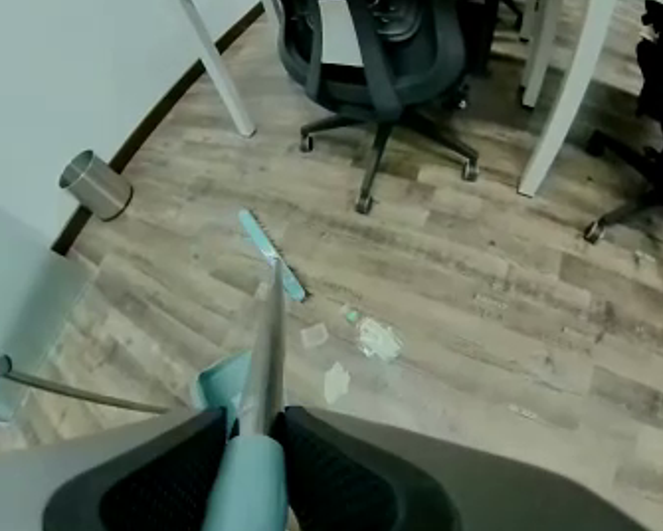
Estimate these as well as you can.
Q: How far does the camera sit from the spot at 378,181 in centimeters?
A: 105.3 centimetres
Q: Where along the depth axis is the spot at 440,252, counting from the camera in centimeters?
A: 91.4 centimetres
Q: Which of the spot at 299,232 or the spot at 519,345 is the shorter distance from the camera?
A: The spot at 519,345
